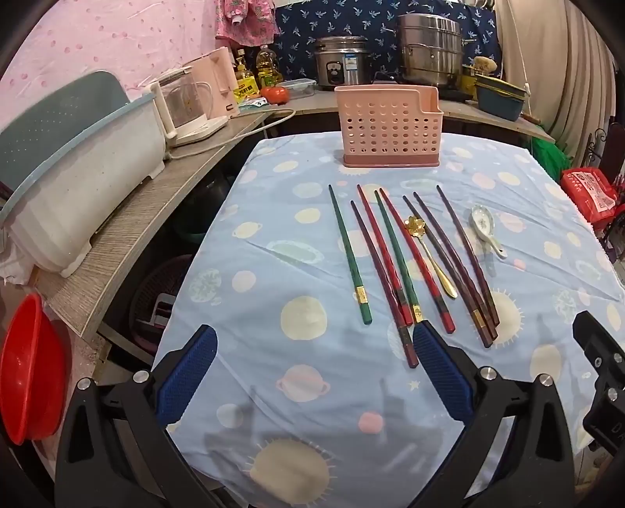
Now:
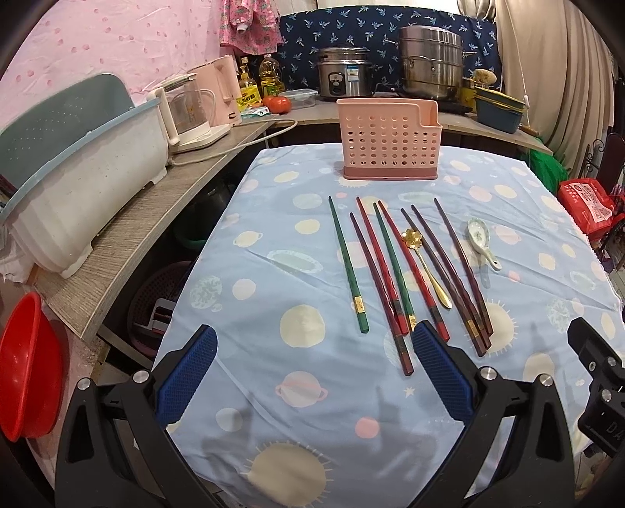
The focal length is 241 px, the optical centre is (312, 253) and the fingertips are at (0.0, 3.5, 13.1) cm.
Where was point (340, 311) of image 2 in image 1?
[342, 302]
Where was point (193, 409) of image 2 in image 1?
[194, 407]
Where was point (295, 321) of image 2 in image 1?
[296, 313]
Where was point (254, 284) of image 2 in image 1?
[254, 276]
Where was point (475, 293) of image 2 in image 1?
[480, 282]
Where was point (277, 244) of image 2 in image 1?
[277, 235]
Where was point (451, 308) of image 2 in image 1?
[456, 297]
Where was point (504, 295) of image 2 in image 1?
[510, 284]
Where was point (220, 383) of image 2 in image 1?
[220, 379]
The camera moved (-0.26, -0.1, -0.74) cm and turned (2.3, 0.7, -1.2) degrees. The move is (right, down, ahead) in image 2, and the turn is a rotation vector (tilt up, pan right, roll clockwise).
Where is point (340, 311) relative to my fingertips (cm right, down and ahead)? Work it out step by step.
In image 1: (342, 302)
Lens distortion: small
Corrected for the turn = (342, 302) rotated by (-2.3, -0.7, 1.2) degrees = (338, 313)
Shift in x = 338 − 340 = -2 px, too small to triangulate
Depth ≈ 23.9 cm
Right of the camera = (x − centre x) × depth / focal length = (340 − 312) × 23.9 / 241 = 2.8 cm
Down from the camera = (y − centre y) × depth / focal length = (311 − 253) × 23.9 / 241 = 5.8 cm
Offset = (right, down, depth) − fingertips = (2.8, 5.8, 23.9) − (0.0, 3.5, 13.1) = (2.8, 2.3, 10.8) cm
Would the fingertips close on that exact spot? no
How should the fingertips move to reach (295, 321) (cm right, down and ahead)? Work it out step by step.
In image 1: (296, 313)
Lens distortion: small
Corrected for the turn = (296, 313) rotated by (-2.3, -0.7, 1.2) degrees = (291, 323)
Shift in x = 291 − 295 = -4 px, too small to triangulate
Depth ≈ 23.7 cm
Right of the camera ≈ -1.8 cm
Down from the camera ≈ 6.9 cm
Offset = (right, down, depth) − fingertips = (-1.8, 6.9, 23.7) − (0.0, 3.5, 13.1) = (-1.8, 3.4, 10.6) cm
Would the fingertips close on that exact spot? no
